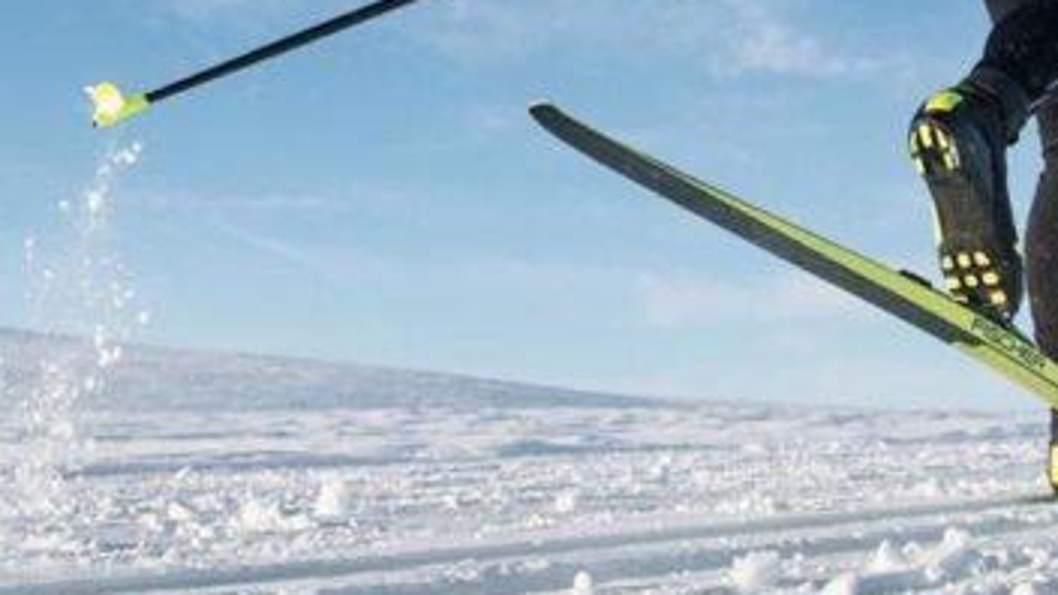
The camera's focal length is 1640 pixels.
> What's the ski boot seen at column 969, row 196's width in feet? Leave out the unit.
0.3
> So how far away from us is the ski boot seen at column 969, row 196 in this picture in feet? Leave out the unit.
6.9
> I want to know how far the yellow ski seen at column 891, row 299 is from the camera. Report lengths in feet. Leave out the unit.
7.7
